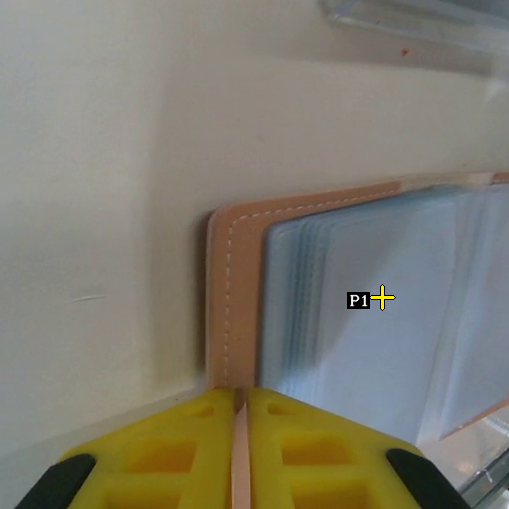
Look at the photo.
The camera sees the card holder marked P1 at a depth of 102 mm.
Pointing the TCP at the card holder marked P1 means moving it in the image up.
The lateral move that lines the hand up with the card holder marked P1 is 35 mm right.
